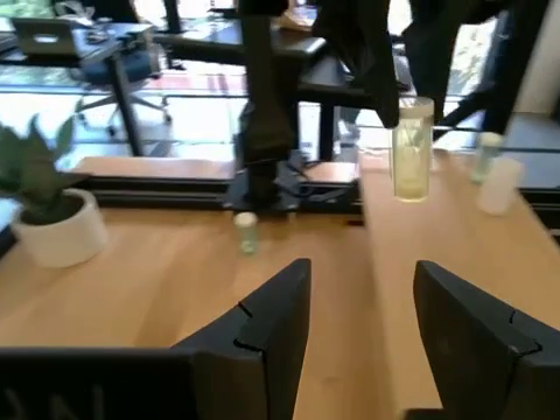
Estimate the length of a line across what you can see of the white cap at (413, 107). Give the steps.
True size: about 2.0 cm
Edge pixels: (399, 107), (433, 107)
Apparent size = 433 - 399 = 34 px
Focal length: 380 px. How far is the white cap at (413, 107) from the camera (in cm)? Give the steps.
Depth = focal length * true size / apparent size = 380 * 2.0 / 34 = 22.4 cm
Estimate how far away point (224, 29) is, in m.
1.10
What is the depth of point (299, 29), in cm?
113.3
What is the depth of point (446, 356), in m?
0.08
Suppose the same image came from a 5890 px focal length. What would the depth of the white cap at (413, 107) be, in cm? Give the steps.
Depth = focal length * true size / apparent size = 5890 * 2.0 / 34 = 346.5 cm
